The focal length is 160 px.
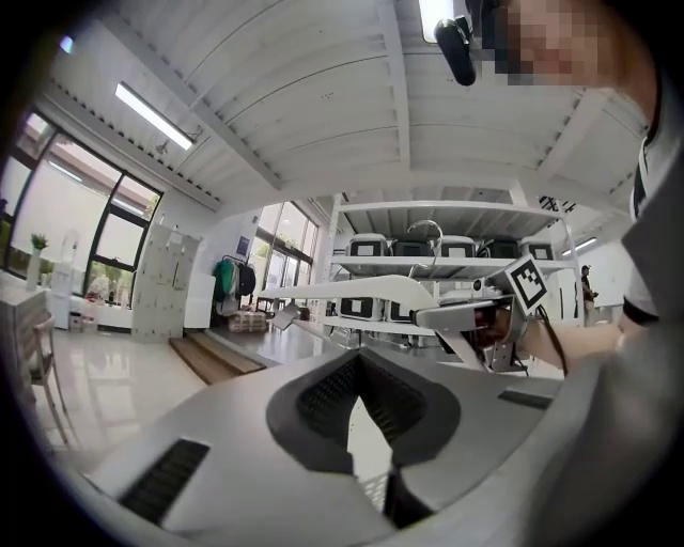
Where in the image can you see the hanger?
[354,292]

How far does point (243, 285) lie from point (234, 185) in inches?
75.25

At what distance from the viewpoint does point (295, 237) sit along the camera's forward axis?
525.2cm

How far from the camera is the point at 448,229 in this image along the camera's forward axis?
1.33 meters

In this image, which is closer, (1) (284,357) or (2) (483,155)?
(2) (483,155)

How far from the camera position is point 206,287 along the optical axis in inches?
89.63

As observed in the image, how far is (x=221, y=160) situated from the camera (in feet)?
5.41

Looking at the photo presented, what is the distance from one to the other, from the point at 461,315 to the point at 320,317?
93.3cm

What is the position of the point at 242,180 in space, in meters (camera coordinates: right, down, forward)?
(-1.749, -1.449, 2.093)

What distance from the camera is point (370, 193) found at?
489.6 centimetres

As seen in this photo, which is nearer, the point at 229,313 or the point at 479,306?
the point at 479,306

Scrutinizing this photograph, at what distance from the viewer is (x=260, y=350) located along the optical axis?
1962 mm

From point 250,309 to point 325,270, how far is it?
9.578 feet

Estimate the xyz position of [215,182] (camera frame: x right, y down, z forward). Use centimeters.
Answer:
(-231.9, -150.8, 206.2)

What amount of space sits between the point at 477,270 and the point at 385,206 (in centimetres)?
79.1

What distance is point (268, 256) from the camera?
4.14 metres

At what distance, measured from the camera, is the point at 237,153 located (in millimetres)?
1400

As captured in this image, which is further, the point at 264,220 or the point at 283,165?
the point at 264,220
